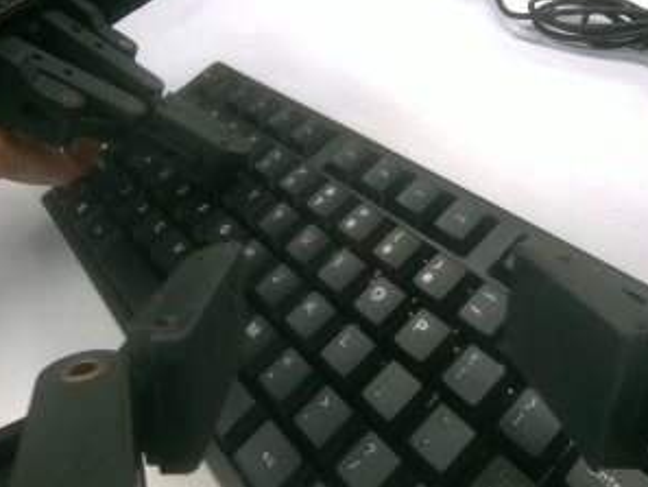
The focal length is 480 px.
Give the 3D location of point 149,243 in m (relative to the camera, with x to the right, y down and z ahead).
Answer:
(-0.075, 0.000, 0.205)

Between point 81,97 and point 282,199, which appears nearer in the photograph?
point 81,97

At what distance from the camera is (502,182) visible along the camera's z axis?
19.6cm

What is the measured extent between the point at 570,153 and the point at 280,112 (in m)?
0.130

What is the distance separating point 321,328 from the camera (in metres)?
0.155

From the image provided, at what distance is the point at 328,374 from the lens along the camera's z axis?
0.485 feet

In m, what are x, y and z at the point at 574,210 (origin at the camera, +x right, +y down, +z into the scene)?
(0.096, -0.013, 0.178)

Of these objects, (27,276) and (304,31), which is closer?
(27,276)

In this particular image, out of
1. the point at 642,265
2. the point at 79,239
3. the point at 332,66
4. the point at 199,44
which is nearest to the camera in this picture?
the point at 642,265

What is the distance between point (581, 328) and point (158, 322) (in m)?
0.065

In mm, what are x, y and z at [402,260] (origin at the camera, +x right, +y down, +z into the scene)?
(27, 6, 159)

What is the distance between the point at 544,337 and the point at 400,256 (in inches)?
3.06

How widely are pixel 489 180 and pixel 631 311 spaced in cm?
13.6

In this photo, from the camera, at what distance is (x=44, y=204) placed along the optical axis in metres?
0.252

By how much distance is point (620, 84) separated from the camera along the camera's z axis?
8.25 inches

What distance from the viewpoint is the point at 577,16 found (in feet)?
0.782

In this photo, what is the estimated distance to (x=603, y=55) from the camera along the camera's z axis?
223 millimetres

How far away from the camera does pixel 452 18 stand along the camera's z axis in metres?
0.277

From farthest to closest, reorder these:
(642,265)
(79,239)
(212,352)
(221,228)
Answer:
(79,239)
(221,228)
(642,265)
(212,352)

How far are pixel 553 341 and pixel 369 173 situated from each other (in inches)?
4.57

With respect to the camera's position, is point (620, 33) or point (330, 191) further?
point (620, 33)

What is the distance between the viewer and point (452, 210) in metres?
0.165

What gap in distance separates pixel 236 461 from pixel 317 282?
6.2 cm
